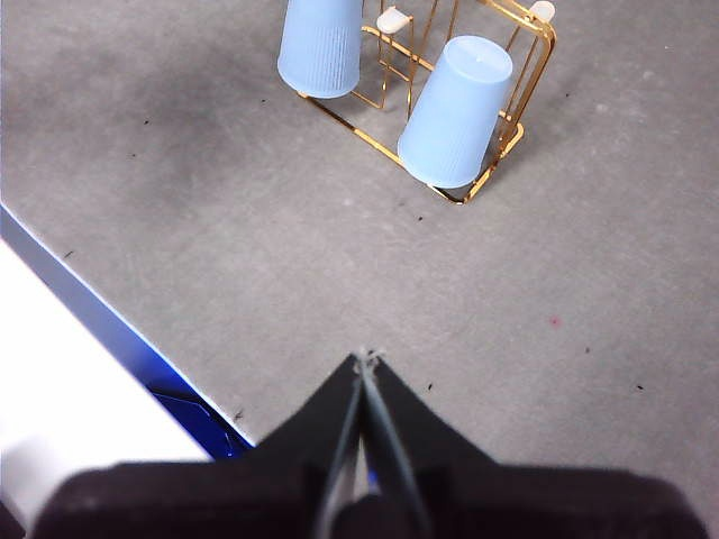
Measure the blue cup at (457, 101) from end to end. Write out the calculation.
True size ≈ 12.4 cm
Endpoints: (430, 184), (479, 37)
Size in pixels = √((479 - 430)² + (184 - 37)²) = 155 px
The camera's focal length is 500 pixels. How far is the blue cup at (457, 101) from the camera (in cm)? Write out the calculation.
Depth = focal length · true size / size in pixels = 500 · 12.4 / 155 = 40.0 cm
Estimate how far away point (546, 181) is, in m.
0.525
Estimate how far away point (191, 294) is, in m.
0.453
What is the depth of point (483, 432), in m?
0.424
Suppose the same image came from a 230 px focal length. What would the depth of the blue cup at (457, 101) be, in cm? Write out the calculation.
Depth = focal length · true size / size in pixels = 230 · 12.4 / 155 = 18.4 cm
